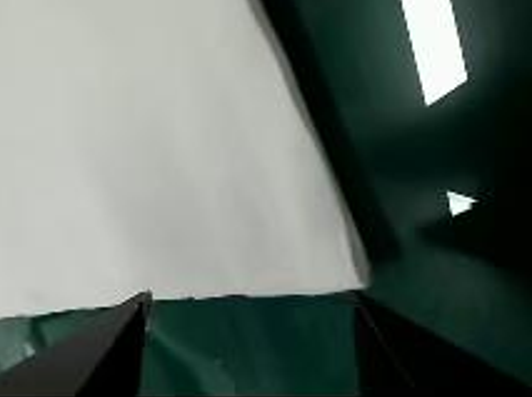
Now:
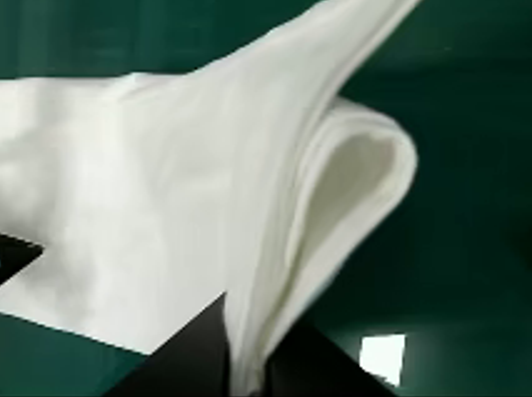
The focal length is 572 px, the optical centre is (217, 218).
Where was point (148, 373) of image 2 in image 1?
on the gripper
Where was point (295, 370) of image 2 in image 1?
on the gripper
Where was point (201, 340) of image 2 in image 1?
on the gripper
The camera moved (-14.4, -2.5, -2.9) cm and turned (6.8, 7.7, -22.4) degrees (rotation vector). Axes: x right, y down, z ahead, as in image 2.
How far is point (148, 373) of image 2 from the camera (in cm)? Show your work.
Same point in image 1: it moves with the camera, so can't triangulate
Depth by eye ≈ 11.2 cm
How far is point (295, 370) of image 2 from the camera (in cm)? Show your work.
Same point in image 1: it moves with the camera, so can't triangulate
Depth by eye ≈ 12.2 cm
